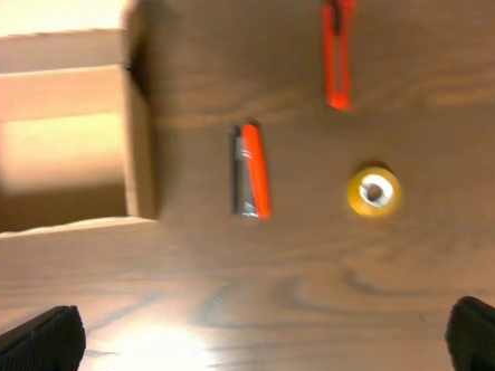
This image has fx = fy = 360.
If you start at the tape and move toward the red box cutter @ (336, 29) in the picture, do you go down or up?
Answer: up
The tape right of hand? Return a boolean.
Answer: true
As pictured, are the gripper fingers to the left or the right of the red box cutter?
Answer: left
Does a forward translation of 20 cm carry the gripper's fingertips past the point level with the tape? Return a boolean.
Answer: false
